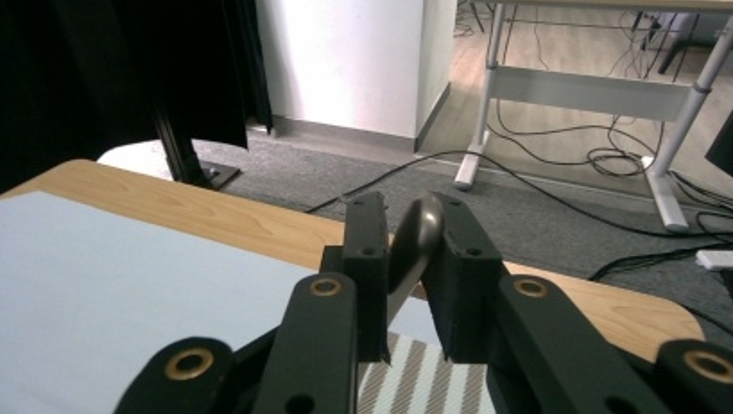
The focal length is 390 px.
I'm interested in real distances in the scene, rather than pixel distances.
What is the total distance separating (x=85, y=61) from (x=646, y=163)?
7.391 ft

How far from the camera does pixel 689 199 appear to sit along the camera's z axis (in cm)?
153.4

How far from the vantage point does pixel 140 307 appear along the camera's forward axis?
34.0 centimetres

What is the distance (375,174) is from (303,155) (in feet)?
1.25

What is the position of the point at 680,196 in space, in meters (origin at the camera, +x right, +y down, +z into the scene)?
(1.268, -0.044, 1.549)

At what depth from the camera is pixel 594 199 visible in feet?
5.05

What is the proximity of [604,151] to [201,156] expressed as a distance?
6.316 ft

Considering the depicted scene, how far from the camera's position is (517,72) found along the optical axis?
1.63 meters

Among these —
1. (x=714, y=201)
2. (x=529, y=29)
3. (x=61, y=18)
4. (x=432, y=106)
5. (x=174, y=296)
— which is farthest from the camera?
(x=529, y=29)

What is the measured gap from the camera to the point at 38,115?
1.24m

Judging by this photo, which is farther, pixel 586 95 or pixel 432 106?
pixel 432 106

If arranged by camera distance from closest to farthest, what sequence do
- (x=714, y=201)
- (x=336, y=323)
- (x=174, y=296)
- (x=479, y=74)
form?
(x=336, y=323) < (x=174, y=296) < (x=714, y=201) < (x=479, y=74)

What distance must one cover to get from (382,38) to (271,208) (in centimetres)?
132.7

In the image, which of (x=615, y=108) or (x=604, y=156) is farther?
(x=604, y=156)

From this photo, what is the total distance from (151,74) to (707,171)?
2.33 metres

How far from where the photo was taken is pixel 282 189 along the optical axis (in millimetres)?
1631

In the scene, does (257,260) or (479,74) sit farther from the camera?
(479,74)

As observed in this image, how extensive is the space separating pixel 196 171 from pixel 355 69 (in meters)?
0.82

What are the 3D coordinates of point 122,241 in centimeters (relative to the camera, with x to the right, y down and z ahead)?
(-25.7, 3.6, 41.0)

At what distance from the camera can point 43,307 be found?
341 millimetres

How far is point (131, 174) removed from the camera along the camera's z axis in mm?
553

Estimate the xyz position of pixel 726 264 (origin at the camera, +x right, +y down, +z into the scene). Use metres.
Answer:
(1.130, 0.180, 1.203)

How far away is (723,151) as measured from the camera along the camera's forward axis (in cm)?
141.8
